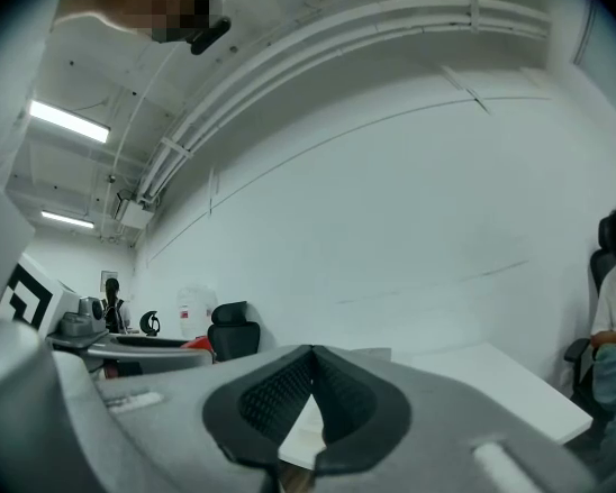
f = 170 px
Between pixel x=166, y=171 and pixel x=325, y=191, the object deeper in the scene is pixel x=166, y=171.
From where the picture was taken, pixel x=346, y=222 is about 93.0 cm away.
Measured point to point, pixel x=346, y=222 and pixel x=166, y=171 are 223.2 cm apart.
Seen from the camera, pixel x=202, y=184 lies at a depth of 190.2 cm.
The scene depth at pixel x=283, y=217 is 114.9 cm.
The distance from pixel x=202, y=184 to pixel x=227, y=190 is 65.2 cm.
Pixel x=227, y=190 lies at roughly 157.6 cm from the camera.
From the lens, pixel x=387, y=174 is about 87.5 cm away.
